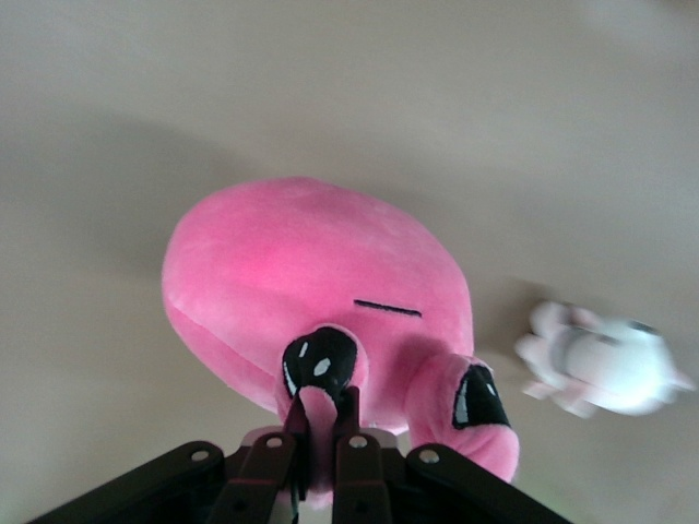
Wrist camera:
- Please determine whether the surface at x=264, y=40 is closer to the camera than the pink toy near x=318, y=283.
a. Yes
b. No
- b
